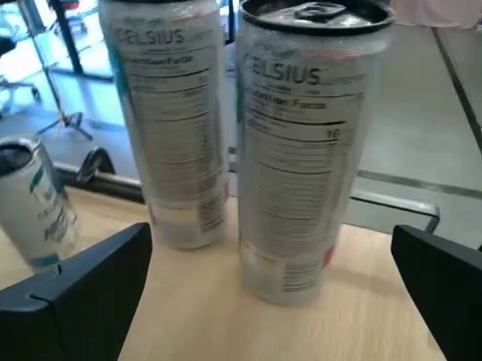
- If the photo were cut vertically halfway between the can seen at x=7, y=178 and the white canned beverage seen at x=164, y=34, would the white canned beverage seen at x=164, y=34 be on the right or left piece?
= right
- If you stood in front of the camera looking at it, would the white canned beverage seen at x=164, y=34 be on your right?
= yes
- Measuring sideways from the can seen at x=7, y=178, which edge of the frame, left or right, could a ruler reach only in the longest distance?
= right
